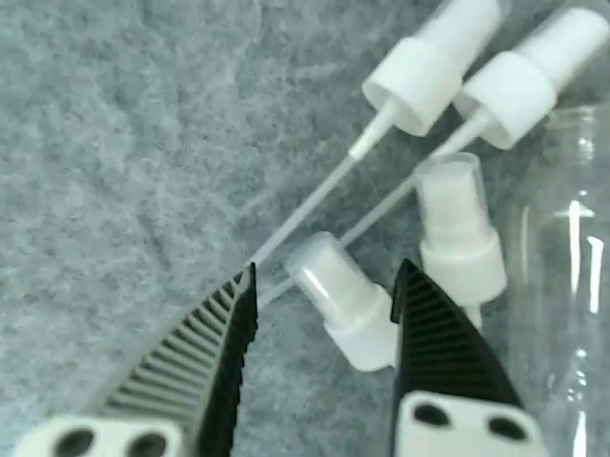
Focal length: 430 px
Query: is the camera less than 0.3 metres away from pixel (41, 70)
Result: yes
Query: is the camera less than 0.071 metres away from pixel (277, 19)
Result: no
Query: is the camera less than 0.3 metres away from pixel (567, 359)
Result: yes
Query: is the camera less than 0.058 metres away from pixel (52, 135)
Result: no
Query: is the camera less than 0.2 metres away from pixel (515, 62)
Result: yes
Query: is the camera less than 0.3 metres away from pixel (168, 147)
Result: yes
